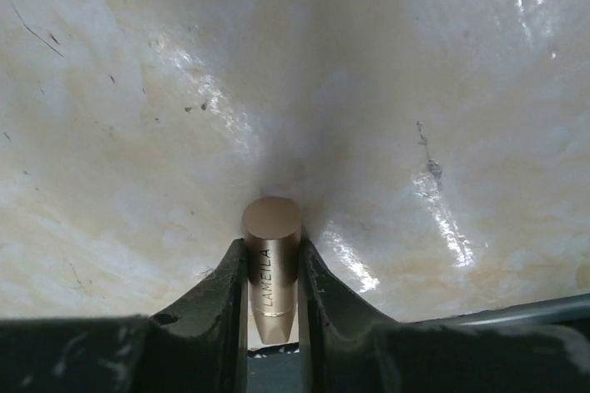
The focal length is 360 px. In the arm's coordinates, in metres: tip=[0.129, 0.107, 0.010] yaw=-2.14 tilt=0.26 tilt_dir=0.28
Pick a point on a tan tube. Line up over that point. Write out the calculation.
Tan tube: pixel (270, 220)
Where the gripper would land: (276, 244)
Error right in the picture ≈ 0.000 m
Error up in the picture ≈ 0.022 m
Picture right, in the arm's axes = (cos(yaw), sin(yaw)) = (cos(-2.14), sin(-2.14)) = (-0.539, -0.842)
Picture up, in the arm's axes = (-sin(yaw), cos(yaw)) = (0.842, -0.539)
Move = error right × picture right + error up × picture up = 0.000 × (-0.539, -0.842) + 0.022 × (0.842, -0.539) = (0.019, -0.012) m
Goal = tip + move = (0.129, 0.107) + (0.019, -0.012) = (0.148, 0.095) m
Length of the move = √(0.019² + (-0.012)²) = 0.022 m
Lined up to begin with (within 0.02 m)? 0.022 ≥ 0.02, so no
